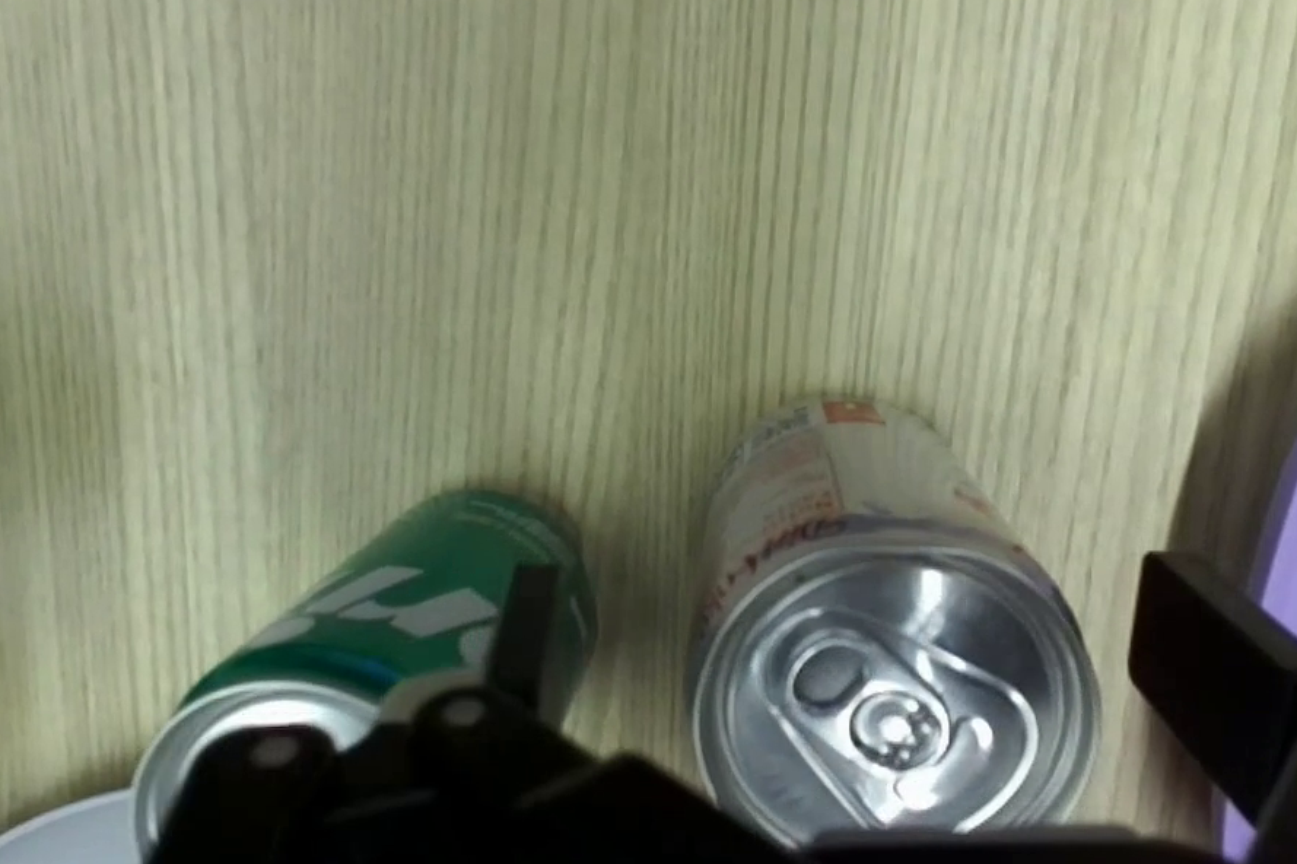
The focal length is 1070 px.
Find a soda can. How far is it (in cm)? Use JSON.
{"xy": [895, 691], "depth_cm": 14.5}
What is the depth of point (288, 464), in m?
0.259
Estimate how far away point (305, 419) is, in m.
0.256
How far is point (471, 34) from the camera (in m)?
0.231
